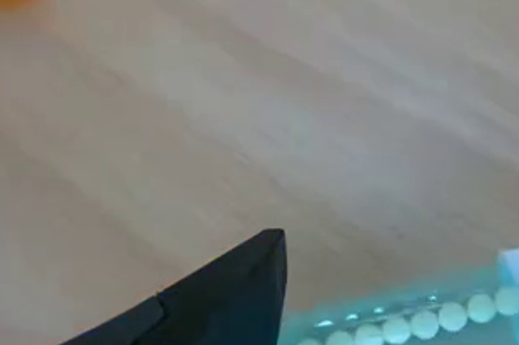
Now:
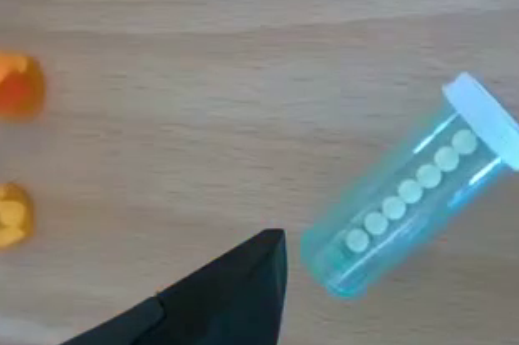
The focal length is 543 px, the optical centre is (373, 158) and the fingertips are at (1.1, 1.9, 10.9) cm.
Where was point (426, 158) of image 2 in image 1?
[428, 305]
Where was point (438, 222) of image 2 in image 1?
out of view
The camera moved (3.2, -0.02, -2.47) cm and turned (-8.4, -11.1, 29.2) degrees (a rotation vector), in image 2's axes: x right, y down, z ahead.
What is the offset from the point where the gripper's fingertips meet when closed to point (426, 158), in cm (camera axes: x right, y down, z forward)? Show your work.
Same point in image 1: (428, 305)
Lens distortion: small
Without the rotation = (428, 305) rotated by (8.4, 11.1, -29.2) degrees = (578, 158)
Disparity in x = 578 - 426 = 152 px
Pixels from centre = 578 - 373 = 205 px
Depth = (focal length * move right - pixels from centre * move ahead) / disparity = (543 * 3.2 - 205 * (-2.47)) / 152 = (1737.6 - (-506.35)) / 152 = 2243.95 / 152 = 14.8 cm
Right of the camera = (x - centre x) * depth / focal length = (426 - 373) * 14.8 / 543 = 1.4 cm
Down from the camera = (y - centre y) * depth / focal length = (158 - 158) * 14.8 / 543 = 0.0 cm
From the fingertips = (right, down, depth) - fingertips = (1.4, 0.0, 14.8) - (1.1, 1.9, 10.9) = (0.3, -1.9, 3.9) cm
Would closing now pinch that exact spot? no
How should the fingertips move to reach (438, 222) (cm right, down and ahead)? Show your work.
Same point in image 1: out of view, so can't triangulate
Estimated depth: about 14.8 cm
Right of the camera = (x - centre x) * depth / focal length = (438 - 373) * 14.8 / 543 = 1.8 cm
Down from the camera = (y - centre y) * depth / focal length = (222 - 158) * 14.8 / 543 = 1.7 cm
From the fingertips = (right, down, depth) - fingertips = (1.8, 1.7, 14.8) - (1.1, 1.9, 10.9) = (0.7, -0.2, 3.9) cm
Would closing now pinch that exact spot? no
